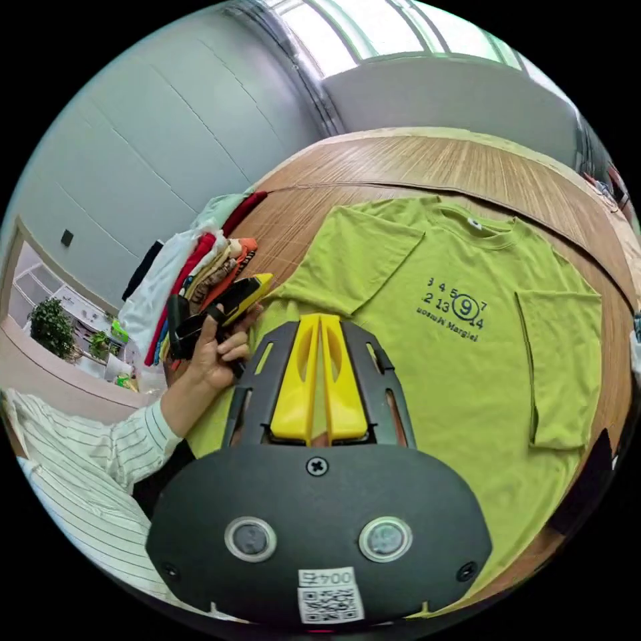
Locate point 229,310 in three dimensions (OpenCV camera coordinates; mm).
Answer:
(-127, -21, 235)

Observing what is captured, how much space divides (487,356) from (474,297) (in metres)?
0.078

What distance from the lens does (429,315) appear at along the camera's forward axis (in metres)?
0.201

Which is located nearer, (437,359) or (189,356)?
(437,359)

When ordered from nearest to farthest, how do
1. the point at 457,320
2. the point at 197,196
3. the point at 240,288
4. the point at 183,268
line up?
the point at 457,320 → the point at 240,288 → the point at 183,268 → the point at 197,196

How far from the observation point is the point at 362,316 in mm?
235

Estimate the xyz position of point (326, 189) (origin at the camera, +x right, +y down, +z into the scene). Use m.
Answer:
(0.011, -0.377, 0.438)

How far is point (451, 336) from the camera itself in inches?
7.24

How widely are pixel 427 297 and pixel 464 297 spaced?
0.166 feet

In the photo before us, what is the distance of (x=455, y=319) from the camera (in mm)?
189

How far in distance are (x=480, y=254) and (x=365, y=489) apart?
1.027ft

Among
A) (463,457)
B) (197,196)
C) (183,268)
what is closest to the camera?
(463,457)

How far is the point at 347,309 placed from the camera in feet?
0.802

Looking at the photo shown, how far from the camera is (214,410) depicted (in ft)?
0.844

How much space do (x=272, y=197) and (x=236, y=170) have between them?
3.390 ft

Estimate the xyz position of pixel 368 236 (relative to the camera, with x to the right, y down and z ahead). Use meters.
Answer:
(0.079, -0.151, 0.290)

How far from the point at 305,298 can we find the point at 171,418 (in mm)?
286

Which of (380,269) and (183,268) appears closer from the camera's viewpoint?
(380,269)

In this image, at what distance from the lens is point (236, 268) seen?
39.8 centimetres

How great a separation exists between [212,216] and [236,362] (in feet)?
2.122

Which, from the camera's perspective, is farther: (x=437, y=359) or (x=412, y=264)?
(x=412, y=264)

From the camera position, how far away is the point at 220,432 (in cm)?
23.6

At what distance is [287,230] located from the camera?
1.343 feet
